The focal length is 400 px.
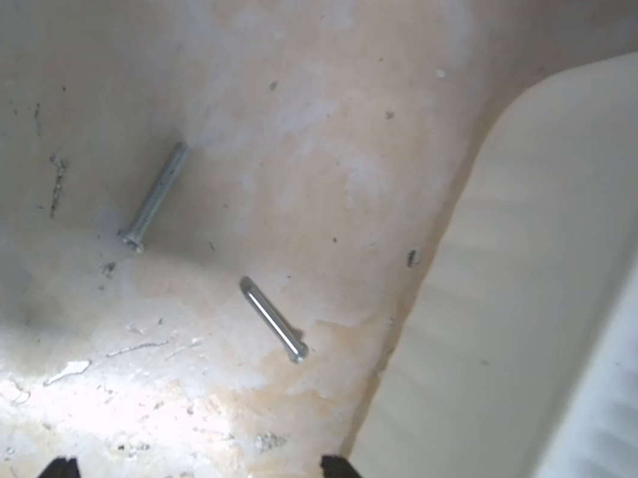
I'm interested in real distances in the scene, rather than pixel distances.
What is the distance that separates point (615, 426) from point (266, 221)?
0.20 meters

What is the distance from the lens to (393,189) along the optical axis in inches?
6.29

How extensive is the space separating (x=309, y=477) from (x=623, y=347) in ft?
0.55

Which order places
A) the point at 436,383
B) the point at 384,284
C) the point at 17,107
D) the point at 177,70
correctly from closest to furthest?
the point at 17,107 < the point at 177,70 < the point at 436,383 < the point at 384,284

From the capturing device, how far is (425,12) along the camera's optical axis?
0.15 metres

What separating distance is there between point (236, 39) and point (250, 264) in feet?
0.22

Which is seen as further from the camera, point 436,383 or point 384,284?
point 384,284

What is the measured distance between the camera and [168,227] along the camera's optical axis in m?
0.12

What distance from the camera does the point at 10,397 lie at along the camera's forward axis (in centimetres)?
10.3

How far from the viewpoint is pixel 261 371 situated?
0.15m

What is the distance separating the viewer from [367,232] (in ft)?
0.52

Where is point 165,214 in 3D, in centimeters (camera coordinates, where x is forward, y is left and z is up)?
(11.9, 4.8, 0.7)

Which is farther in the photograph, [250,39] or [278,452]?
[278,452]

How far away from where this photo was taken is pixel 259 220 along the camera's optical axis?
0.14 meters

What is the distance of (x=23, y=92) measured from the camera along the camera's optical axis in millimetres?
94

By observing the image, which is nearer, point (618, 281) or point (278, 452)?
point (618, 281)

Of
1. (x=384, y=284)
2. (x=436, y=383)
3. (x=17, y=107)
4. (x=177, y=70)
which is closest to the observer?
(x=17, y=107)

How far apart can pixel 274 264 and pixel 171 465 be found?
7.7 centimetres

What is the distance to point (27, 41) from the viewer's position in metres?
0.09

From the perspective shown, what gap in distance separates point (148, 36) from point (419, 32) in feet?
0.31

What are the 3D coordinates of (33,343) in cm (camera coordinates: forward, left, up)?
(10.4, 8.5, -3.0)

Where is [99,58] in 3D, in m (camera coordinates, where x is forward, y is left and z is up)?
(0.103, 0.061, 0.048)

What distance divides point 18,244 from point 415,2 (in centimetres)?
14.8
